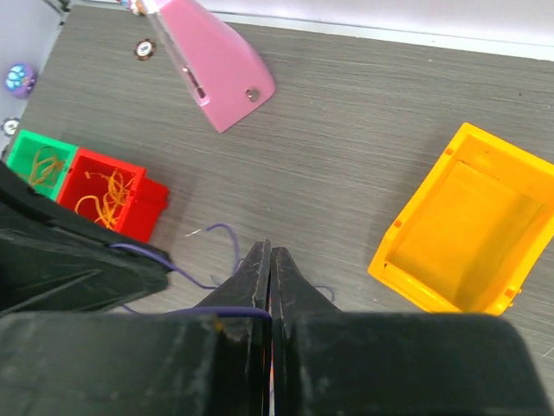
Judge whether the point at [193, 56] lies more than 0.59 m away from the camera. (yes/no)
no
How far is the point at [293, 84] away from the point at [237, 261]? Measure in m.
about 0.258 m
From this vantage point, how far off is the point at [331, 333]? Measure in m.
about 0.033 m
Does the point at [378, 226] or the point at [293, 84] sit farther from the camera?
the point at [293, 84]
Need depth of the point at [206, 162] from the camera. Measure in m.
about 0.541 m
